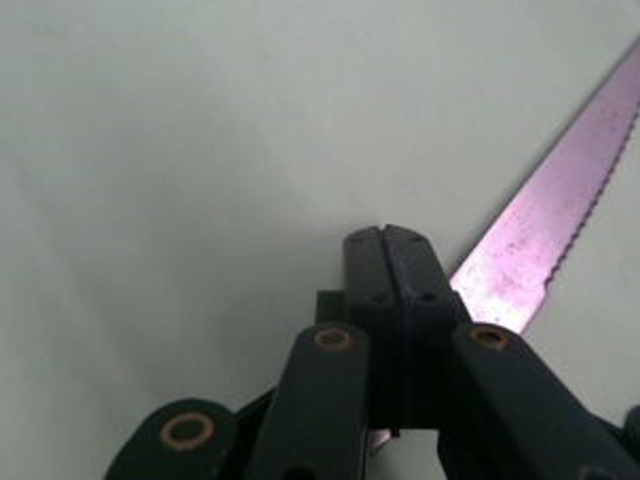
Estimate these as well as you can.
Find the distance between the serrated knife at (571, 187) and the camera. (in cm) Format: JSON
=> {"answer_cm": 10.7}
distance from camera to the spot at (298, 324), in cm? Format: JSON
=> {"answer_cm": 11.1}
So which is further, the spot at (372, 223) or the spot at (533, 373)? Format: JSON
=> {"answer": "spot at (372, 223)"}
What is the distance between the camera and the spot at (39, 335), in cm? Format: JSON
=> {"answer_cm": 11.7}
